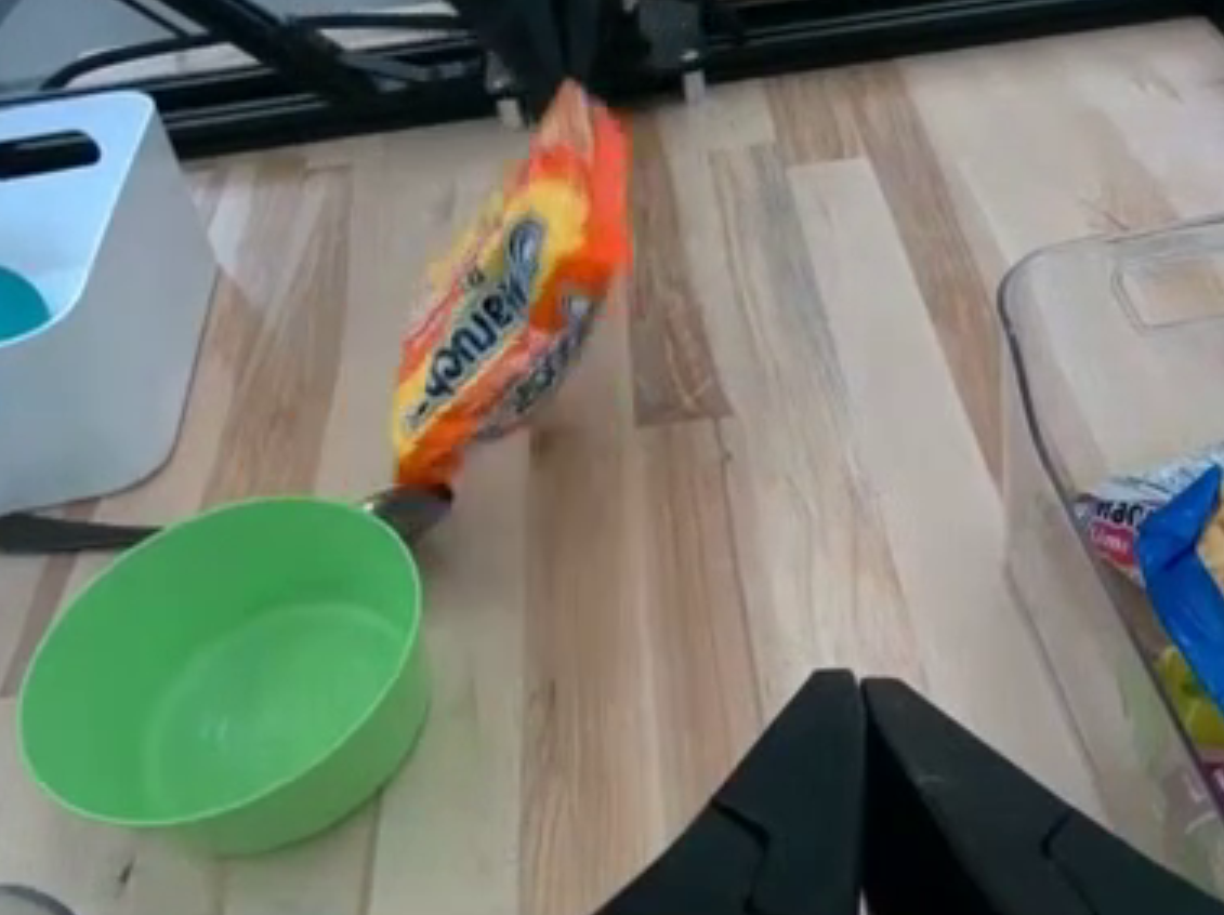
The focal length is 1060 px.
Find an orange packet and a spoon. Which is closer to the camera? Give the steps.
Orange packet: pixel (521, 287), depth ≈ 33.5 cm
Spoon: pixel (24, 533), depth ≈ 41.4 cm
Depths: 33.5 < 41.4
Closer: orange packet
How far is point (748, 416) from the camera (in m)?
0.429
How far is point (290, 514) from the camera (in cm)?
35.4
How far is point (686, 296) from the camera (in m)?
0.485
